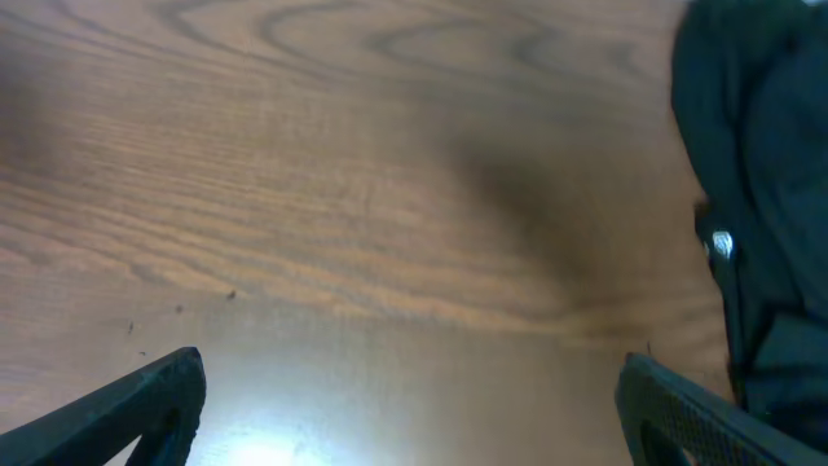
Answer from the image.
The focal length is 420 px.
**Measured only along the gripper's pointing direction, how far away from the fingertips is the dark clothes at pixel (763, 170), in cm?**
~24.0 cm.

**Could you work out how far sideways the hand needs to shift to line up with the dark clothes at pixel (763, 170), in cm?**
Right: 27.0 cm.

